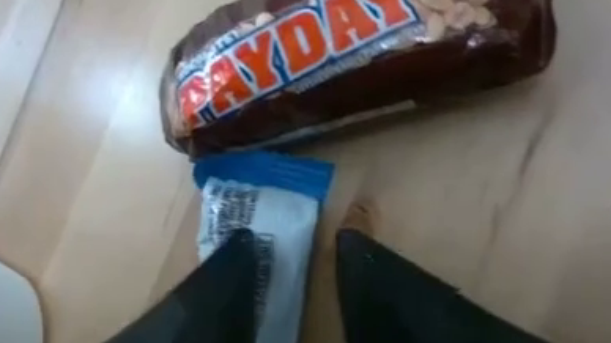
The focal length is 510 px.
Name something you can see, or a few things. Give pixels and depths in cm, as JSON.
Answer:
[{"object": "brown bar", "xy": [364, 32], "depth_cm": 10.2}, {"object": "blue-and-white bar", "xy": [263, 228], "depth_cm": 11.0}]

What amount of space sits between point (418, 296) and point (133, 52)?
5.08 inches

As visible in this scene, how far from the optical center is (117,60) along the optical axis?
0.168m

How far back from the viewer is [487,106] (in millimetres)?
113

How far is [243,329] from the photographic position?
7.9cm

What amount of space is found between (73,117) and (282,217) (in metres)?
0.101

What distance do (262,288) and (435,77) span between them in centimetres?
5.5

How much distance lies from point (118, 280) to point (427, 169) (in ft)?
0.300

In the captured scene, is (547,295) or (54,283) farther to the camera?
(54,283)

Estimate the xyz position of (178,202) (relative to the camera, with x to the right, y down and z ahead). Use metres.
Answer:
(-0.036, 0.009, 0.142)

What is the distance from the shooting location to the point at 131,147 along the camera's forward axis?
6.09 inches

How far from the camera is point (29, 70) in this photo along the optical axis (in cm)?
18.8

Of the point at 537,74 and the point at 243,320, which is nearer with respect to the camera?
the point at 243,320

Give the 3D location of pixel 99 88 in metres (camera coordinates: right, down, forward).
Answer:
(-0.070, -0.028, 0.168)

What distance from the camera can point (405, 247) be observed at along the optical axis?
0.113m

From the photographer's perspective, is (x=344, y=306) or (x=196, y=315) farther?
(x=344, y=306)

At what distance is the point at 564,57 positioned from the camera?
4.31 inches

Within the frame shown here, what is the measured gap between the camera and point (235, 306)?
0.073 metres
